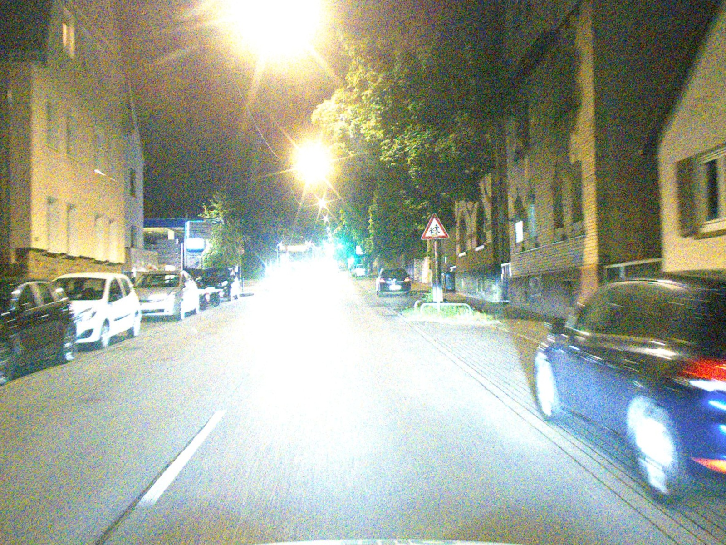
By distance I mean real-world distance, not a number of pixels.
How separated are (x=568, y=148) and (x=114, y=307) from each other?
39.0 ft

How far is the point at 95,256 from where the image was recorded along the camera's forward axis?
26085mm

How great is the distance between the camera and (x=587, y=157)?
58.2ft

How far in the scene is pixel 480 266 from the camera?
31480mm

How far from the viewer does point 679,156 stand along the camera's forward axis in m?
13.1

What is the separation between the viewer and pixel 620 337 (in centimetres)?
573

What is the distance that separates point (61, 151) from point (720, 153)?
1898 centimetres

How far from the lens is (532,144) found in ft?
74.6

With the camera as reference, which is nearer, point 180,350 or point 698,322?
point 698,322

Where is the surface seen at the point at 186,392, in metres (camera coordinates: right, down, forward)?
(-2.28, 1.47, 9.44)

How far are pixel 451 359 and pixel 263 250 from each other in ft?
186

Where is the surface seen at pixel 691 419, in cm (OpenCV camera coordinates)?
(201, 86, 449)

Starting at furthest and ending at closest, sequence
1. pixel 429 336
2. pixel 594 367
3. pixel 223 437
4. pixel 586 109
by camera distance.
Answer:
pixel 586 109, pixel 429 336, pixel 223 437, pixel 594 367

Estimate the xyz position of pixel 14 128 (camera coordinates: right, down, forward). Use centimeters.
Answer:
(-997, -392, 2085)

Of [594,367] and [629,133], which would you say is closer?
[594,367]

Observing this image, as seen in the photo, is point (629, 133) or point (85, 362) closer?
point (85, 362)

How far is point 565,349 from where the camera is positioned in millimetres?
7052

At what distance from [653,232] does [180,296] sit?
13495mm

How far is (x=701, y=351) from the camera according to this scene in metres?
4.61

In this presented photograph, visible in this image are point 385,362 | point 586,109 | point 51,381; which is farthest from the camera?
point 586,109

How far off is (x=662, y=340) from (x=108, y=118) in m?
26.3

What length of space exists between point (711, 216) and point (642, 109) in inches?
214

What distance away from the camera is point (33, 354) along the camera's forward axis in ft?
37.2
